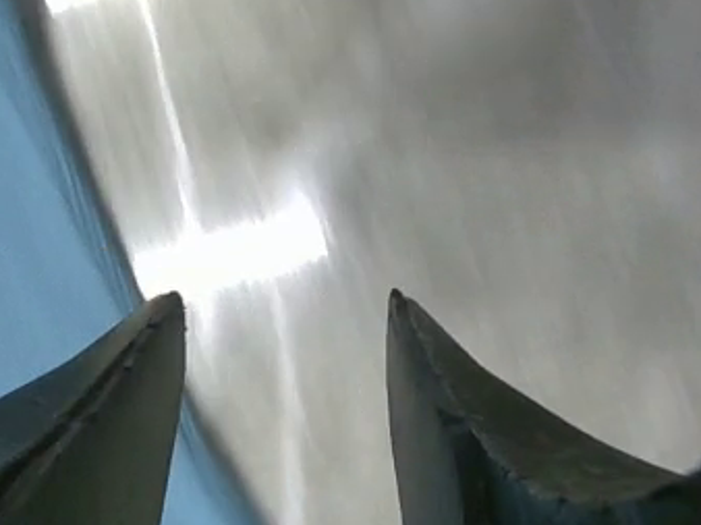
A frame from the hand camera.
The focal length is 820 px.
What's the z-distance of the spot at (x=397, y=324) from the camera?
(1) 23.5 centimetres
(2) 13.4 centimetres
(2) 13.4 centimetres
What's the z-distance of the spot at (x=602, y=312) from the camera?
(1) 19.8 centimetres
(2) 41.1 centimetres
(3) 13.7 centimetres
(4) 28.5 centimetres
(1) 19.8 centimetres
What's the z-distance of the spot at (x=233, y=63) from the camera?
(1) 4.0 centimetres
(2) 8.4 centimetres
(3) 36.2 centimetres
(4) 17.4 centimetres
(4) 17.4 centimetres
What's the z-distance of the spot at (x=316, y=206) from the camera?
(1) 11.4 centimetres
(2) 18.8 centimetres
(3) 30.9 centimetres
(2) 18.8 centimetres
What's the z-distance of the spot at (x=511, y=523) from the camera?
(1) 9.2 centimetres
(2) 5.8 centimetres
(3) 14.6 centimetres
(2) 5.8 centimetres
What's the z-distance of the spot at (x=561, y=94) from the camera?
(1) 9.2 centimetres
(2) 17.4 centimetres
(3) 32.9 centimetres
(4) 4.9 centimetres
(2) 17.4 centimetres
